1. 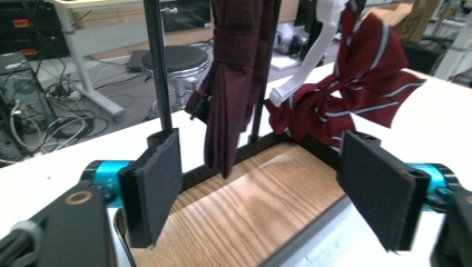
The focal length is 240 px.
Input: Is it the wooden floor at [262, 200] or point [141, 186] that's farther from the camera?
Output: Probably the wooden floor at [262, 200].
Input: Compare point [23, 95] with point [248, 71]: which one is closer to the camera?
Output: Point [248, 71] is closer to the camera.
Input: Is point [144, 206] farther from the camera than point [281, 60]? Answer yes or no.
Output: no
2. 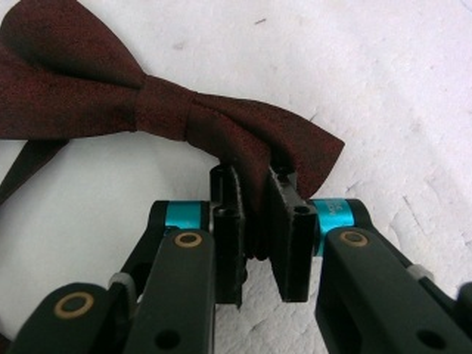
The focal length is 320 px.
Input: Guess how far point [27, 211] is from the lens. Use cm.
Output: Roughly 10.7 centimeters.
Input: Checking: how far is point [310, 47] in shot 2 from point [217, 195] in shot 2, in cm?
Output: I'd say 7.3 centimeters.
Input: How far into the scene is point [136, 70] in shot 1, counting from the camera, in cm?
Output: 199.5 centimeters or so.
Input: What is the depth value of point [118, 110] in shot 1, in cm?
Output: Approximately 139.3 centimeters.
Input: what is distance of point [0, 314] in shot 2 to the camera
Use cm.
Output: That's 10.3 centimeters.
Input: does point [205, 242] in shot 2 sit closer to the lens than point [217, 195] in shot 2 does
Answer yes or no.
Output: yes
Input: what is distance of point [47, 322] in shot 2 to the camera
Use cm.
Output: It's roughly 4.7 centimeters from the lens.
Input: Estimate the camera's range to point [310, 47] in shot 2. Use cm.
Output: It's 12.4 centimeters away.
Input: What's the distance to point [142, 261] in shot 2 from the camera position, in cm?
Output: Somewhere near 6.8 centimeters.
